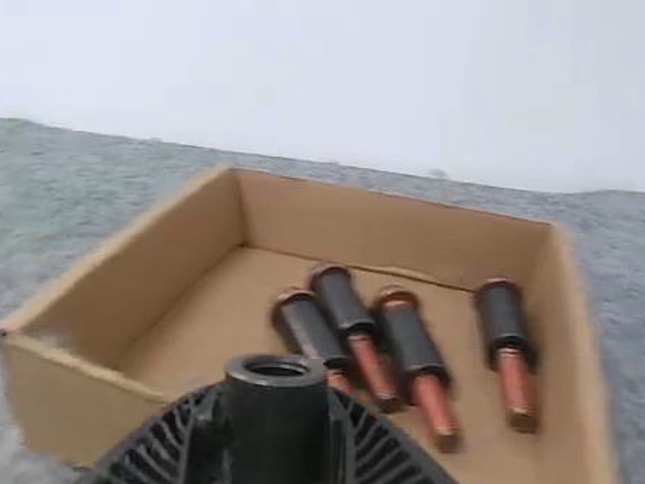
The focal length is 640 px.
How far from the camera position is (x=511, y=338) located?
227 mm

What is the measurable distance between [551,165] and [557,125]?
0.026 m

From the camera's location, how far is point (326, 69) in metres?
0.412

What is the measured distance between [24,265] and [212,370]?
0.122 meters

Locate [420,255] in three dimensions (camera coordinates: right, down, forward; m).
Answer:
(0.043, 0.006, 0.284)

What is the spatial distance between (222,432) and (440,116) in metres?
0.334

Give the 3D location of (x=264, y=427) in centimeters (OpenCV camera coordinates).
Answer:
(-1.0, 3.2, 10.8)

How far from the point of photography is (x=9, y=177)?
0.377 meters

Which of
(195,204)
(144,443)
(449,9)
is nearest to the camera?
(144,443)

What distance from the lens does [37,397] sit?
0.560 feet

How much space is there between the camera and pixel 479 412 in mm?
213

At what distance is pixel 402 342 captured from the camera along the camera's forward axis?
217mm

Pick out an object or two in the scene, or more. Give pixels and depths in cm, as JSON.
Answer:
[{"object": "white wall", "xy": [315, 41], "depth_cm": 40.5}, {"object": "black sleeve", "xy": [269, 460], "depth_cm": 11.0}, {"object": "cardboard box", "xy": [74, 397], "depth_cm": 16.4}]

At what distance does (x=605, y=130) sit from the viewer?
39.8 cm

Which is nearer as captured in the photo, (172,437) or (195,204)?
(172,437)

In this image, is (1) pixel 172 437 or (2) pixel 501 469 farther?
(2) pixel 501 469

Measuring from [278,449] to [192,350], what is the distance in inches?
5.09

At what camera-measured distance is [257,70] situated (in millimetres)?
421
